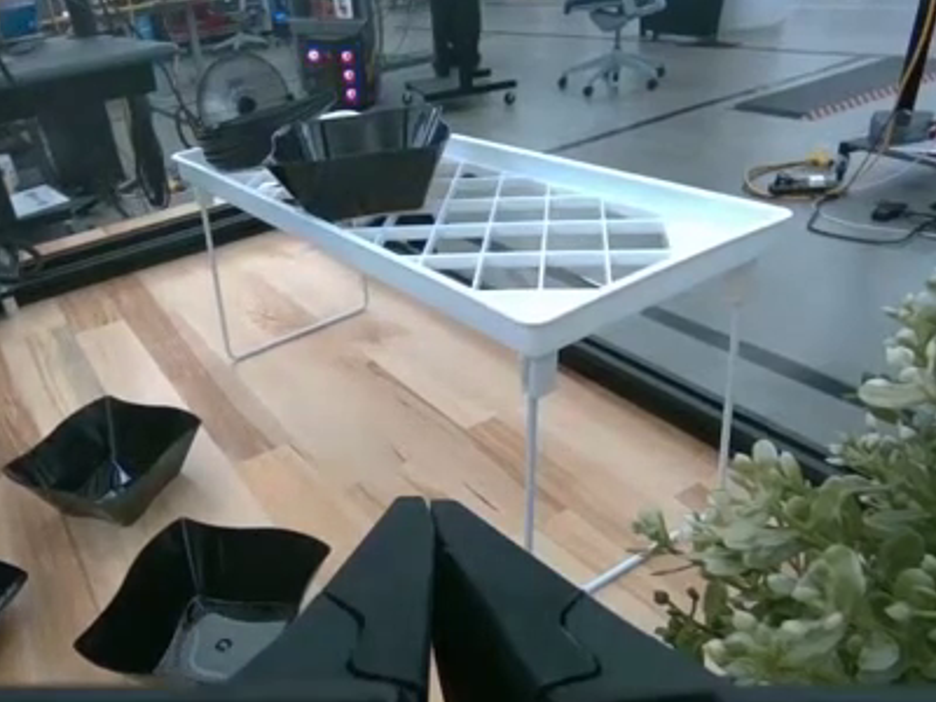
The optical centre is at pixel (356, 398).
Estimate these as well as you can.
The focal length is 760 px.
Give the vector from the gripper fingertips to the plant in m, in the camera frame with x right, y down, z forward. 0.078, 0.010, 0.012
